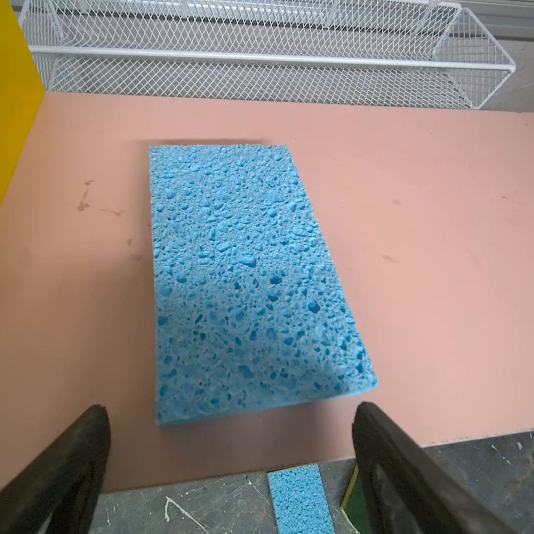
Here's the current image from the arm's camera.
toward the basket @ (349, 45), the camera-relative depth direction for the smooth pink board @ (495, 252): farther
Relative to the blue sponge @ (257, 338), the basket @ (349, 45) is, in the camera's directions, 0.125 m to the right, 0.249 m up and 0.237 m forward.
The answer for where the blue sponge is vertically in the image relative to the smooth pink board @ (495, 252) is down.
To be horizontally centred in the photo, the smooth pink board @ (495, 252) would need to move left.
